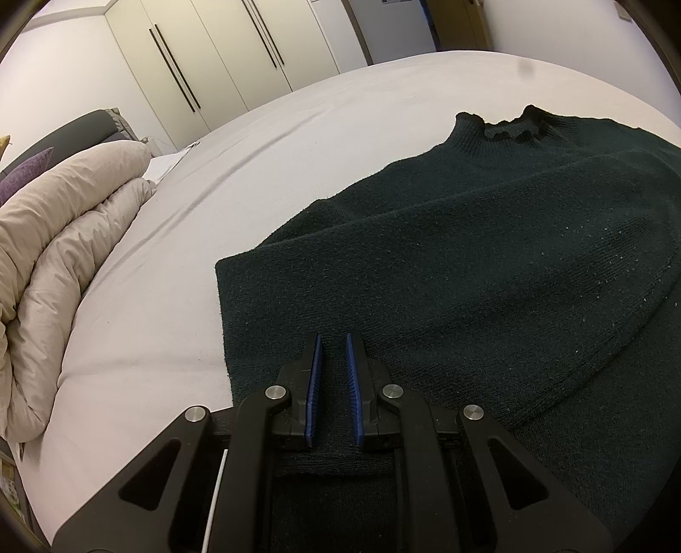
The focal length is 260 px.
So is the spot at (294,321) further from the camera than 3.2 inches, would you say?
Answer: Yes.
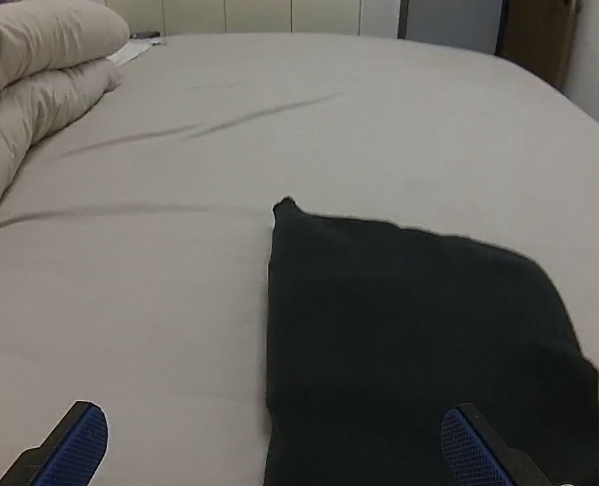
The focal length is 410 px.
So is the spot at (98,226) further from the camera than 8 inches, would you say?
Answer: Yes.
